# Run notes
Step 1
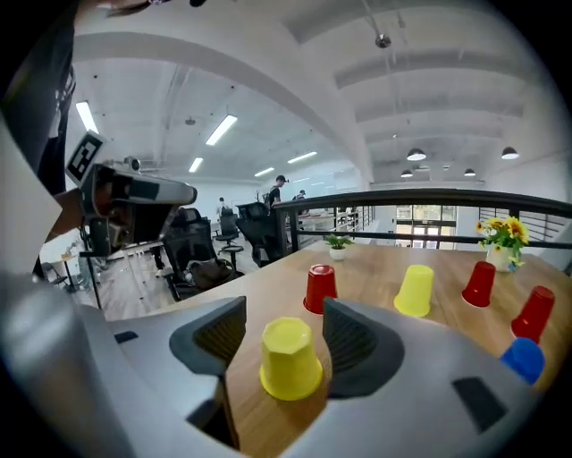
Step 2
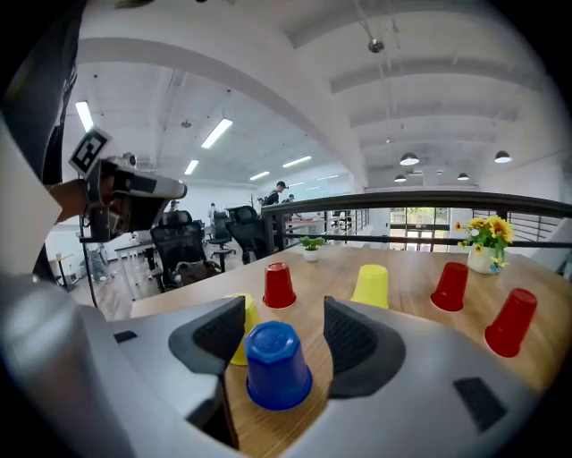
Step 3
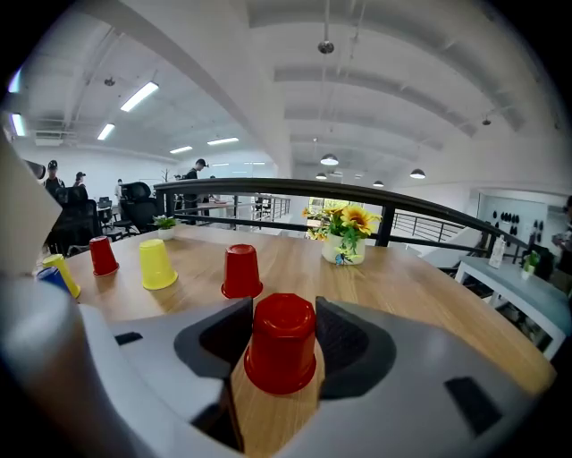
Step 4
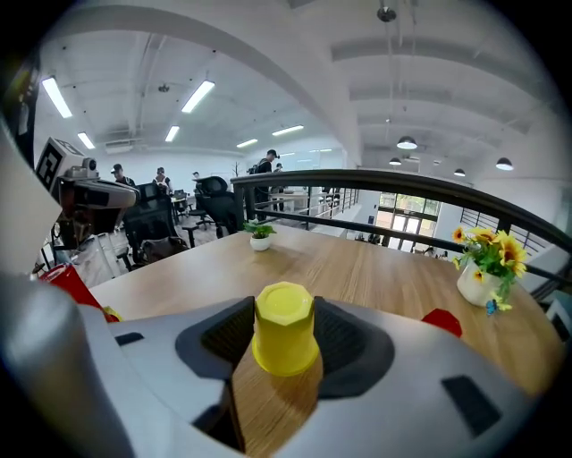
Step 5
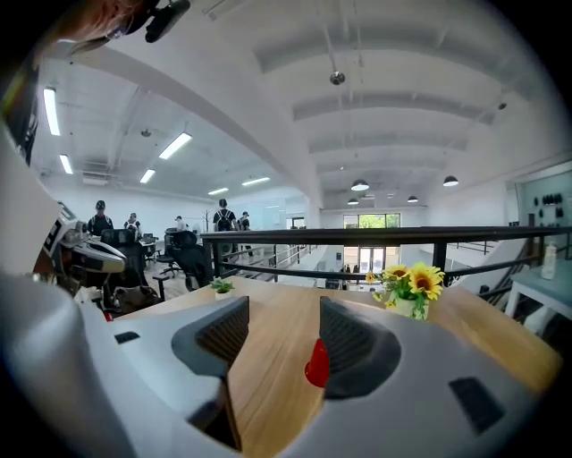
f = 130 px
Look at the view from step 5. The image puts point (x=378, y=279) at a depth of thirty-three centimetres.
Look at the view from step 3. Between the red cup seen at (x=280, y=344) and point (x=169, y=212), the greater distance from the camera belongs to point (x=169, y=212).
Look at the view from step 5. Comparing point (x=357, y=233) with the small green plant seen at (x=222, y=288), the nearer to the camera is the small green plant seen at (x=222, y=288).
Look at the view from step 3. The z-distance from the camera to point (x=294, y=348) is eight centimetres.
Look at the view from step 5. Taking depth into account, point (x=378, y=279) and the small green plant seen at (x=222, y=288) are fifty-two centimetres apart.
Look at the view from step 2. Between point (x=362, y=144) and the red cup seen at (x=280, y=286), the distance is five hundred eighty-three centimetres.
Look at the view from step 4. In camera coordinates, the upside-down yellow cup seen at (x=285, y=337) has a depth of nine centimetres.
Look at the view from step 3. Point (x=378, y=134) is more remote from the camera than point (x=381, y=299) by three hundred seven centimetres.
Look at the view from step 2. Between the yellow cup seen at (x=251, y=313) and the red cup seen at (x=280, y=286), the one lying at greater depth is the red cup.
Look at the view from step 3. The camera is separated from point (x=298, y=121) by three hundred fifty-three centimetres.
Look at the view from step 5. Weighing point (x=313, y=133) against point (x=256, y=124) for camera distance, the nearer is point (x=256, y=124).
